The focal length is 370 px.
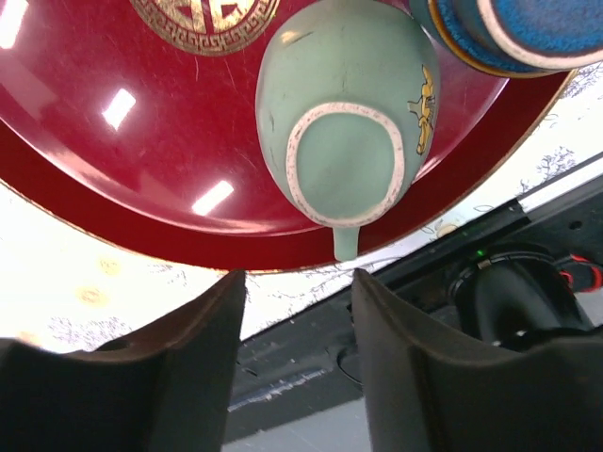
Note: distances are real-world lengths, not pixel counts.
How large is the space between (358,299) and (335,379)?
223 mm

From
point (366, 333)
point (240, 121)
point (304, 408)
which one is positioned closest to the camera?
point (366, 333)

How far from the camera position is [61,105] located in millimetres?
190

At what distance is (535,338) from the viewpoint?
17.6cm

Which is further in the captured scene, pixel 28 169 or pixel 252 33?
pixel 28 169

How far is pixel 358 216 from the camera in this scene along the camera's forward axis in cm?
14.1

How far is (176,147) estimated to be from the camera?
0.20m

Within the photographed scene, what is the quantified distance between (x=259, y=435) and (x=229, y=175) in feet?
1.09

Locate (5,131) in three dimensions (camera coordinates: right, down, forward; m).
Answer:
(-0.160, -0.053, 0.197)

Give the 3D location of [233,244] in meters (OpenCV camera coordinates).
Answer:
(-0.042, 0.009, 0.227)

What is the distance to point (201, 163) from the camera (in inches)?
8.01

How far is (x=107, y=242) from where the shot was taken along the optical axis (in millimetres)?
214

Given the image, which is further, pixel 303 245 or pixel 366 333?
pixel 303 245

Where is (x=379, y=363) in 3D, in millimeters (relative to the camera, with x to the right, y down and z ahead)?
(20, 34, 95)

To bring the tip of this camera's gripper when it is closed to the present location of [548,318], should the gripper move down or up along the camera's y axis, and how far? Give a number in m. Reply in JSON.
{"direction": "down", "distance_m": 0.023}

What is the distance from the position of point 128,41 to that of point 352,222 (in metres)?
0.13

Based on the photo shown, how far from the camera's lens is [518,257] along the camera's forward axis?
0.678ft

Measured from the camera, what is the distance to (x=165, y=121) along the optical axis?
0.19 metres

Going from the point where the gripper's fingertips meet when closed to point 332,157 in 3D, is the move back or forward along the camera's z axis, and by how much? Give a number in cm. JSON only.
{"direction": "back", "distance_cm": 2.2}

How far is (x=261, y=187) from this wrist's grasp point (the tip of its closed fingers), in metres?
0.08

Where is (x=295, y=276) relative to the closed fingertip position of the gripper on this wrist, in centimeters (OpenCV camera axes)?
(-0.3, 1.2, 10.5)

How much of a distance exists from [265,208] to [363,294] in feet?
0.37

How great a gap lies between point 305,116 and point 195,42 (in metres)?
0.08

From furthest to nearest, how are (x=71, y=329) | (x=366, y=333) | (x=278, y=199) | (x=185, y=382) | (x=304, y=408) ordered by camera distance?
(x=304, y=408) > (x=71, y=329) > (x=278, y=199) > (x=366, y=333) > (x=185, y=382)

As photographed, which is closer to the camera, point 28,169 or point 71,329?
point 28,169

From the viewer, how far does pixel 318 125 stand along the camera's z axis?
121 mm

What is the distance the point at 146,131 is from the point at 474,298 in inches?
7.92
